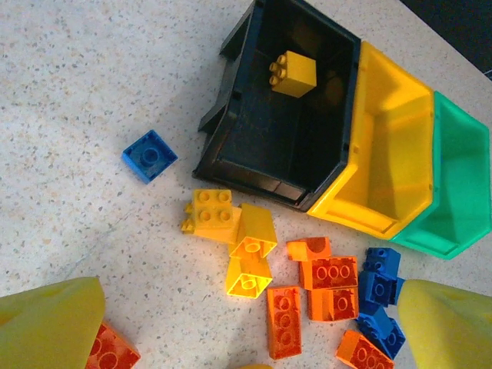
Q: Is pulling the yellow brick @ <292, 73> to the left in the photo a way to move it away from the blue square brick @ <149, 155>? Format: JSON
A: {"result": "no"}
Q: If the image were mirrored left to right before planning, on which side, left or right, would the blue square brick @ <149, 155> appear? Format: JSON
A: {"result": "right"}
